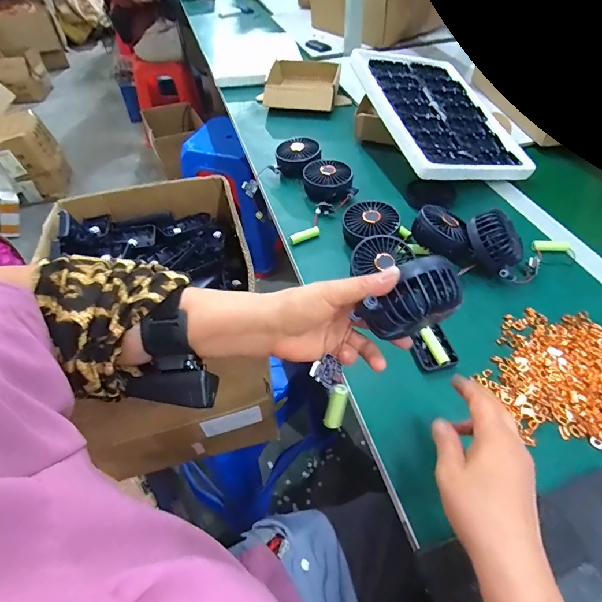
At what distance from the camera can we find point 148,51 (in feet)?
6.132

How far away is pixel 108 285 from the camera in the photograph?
0.278m

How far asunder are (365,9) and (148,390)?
44.40 inches

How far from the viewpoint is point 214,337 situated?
297 mm

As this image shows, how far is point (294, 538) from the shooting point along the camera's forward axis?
1.596 feet

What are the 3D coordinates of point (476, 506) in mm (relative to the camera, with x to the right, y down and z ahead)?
(113, 132, 234)

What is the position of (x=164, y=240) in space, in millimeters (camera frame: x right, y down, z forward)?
(-219, -97, 583)

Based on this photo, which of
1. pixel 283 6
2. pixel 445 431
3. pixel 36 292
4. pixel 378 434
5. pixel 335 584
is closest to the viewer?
pixel 36 292

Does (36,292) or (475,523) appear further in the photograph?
(36,292)

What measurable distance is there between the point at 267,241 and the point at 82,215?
2.414ft

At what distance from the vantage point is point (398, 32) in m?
1.048

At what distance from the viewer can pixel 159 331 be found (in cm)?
28.8

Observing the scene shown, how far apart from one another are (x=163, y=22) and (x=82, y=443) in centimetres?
217.6

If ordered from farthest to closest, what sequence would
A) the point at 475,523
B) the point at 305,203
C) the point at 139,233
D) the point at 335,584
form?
the point at 305,203 > the point at 139,233 > the point at 335,584 > the point at 475,523

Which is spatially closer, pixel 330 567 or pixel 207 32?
pixel 330 567

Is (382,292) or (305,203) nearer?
(382,292)

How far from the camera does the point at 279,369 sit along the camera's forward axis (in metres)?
0.694

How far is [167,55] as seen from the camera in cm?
192.9

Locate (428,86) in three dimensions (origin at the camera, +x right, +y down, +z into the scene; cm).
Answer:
(24.9, -41.8, 71.2)

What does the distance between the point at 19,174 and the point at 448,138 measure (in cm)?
183.4

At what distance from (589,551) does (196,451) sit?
45.9 cm

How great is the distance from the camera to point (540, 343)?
44.8 centimetres

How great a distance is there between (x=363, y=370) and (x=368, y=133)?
52.8cm
